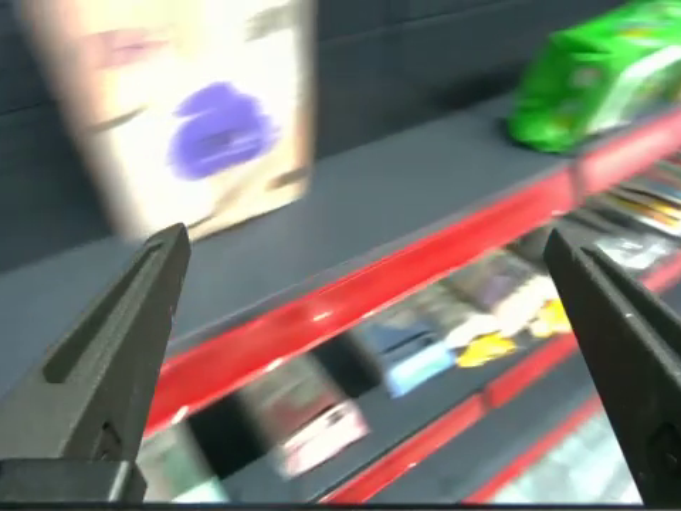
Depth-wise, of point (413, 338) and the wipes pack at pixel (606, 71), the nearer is the wipes pack at pixel (606, 71).
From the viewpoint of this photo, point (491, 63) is 65.7 cm away.
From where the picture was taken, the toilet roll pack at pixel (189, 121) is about 32.3 cm away.
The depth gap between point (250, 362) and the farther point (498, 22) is 39.9 cm.
